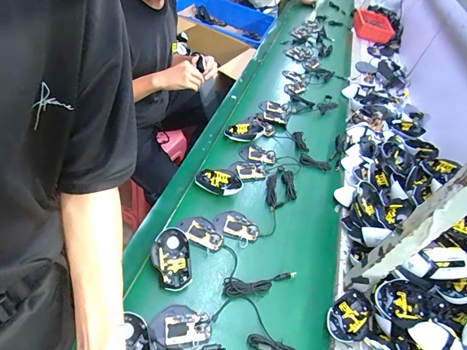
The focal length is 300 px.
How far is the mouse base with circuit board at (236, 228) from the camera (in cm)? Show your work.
Edge pixels: (213, 219), (259, 231)
Real span ≈ 11.3 cm
Span in the image = √((259 - 213)² + (231 - 219)²) = 48 px
Depth = focal length · real span / span in the image = 300 · 11.3 / 48 = 70.6 cm
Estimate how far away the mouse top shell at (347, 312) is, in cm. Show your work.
Edge pixels: (351, 289), (351, 342)
Real span ≈ 10.6 cm
Span in the image = 342 - 289 = 53 px
Depth = focal length · real span / span in the image = 300 · 10.6 / 53 = 60.0 cm
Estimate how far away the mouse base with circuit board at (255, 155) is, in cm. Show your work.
Edge pixels: (238, 151), (275, 157)
Real span ≈ 11.2 cm
Span in the image = √((275 - 238)² + (157 - 151)²) = 37 px
Depth = focal length · real span / span in the image = 300 · 11.2 / 37 = 90.8 cm
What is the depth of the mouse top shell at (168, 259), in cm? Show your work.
Edge pixels: (167, 228), (173, 291)
Real span ≈ 13.0 cm
Span in the image = √((173 - 167)² + (291 - 228)²) = 63 px
Depth = focal length · real span / span in the image = 300 · 13.0 / 63 = 61.9 cm
